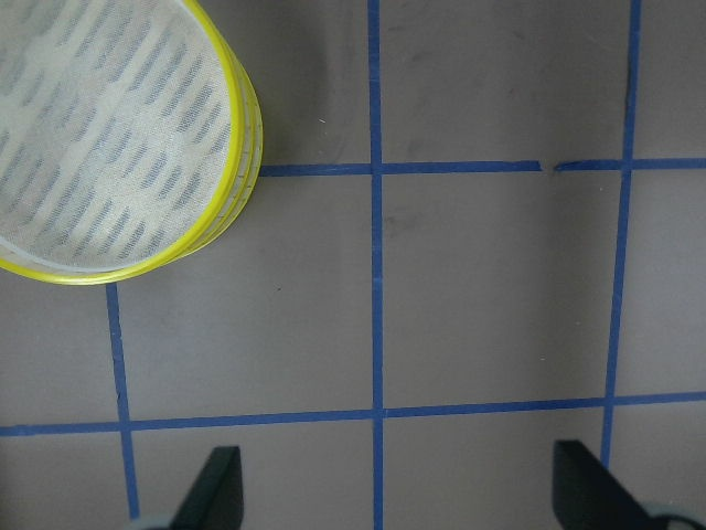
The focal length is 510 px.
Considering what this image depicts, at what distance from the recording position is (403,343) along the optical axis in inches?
19.49

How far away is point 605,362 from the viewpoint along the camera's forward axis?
1.689 feet

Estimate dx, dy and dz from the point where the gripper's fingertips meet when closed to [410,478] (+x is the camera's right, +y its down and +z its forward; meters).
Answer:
(0.042, 0.162, 0.362)

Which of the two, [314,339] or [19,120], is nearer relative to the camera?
[19,120]

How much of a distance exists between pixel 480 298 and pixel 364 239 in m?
0.13

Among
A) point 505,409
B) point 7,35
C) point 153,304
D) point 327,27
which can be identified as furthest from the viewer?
point 505,409

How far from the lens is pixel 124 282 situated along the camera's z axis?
0.46 metres

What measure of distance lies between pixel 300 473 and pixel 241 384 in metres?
0.11

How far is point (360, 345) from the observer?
0.49m

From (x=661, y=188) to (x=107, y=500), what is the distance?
620 millimetres

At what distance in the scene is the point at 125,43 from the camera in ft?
1.14

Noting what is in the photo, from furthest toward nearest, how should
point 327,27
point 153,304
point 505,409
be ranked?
point 505,409 > point 153,304 > point 327,27

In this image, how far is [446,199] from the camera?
47.3 centimetres

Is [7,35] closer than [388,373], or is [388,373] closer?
[7,35]

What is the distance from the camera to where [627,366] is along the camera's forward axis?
1.697ft

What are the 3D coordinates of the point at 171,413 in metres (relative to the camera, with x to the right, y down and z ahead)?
(-0.181, 0.146, 0.490)

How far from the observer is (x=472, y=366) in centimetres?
50.5

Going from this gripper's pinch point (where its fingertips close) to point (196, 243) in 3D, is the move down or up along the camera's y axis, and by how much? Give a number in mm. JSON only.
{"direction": "up", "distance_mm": 73}

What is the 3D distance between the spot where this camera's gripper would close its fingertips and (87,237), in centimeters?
30.7

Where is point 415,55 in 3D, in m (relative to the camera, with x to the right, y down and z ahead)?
(0.049, -0.181, 0.448)

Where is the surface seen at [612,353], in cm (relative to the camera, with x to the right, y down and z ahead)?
(25.5, 9.3, 51.4)

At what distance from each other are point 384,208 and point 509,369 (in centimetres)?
20.5

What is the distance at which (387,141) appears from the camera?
0.46 meters

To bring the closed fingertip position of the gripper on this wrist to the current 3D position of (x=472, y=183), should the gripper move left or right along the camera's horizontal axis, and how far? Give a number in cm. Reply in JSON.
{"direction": "right", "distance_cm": 9.4}

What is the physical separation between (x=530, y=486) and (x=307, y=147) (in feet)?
1.36

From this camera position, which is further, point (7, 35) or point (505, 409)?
point (505, 409)
